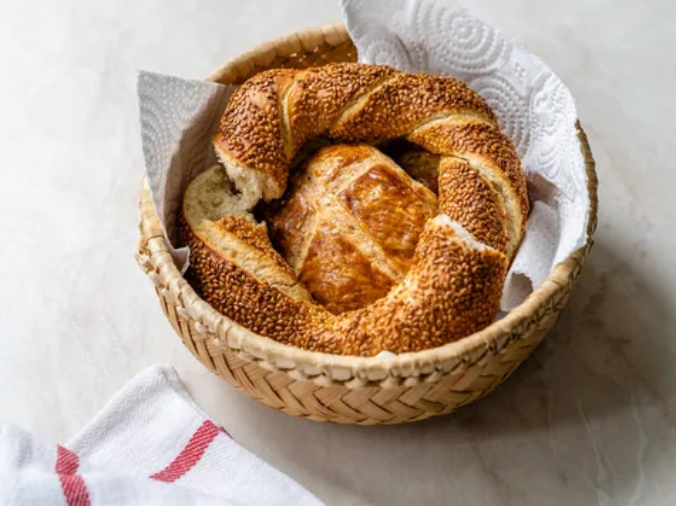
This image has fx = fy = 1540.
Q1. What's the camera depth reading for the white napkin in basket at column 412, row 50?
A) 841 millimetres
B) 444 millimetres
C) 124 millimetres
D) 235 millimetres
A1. A)

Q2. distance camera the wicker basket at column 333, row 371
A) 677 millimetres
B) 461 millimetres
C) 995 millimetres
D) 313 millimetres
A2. A)

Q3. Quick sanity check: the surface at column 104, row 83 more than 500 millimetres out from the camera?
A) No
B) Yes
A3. B)

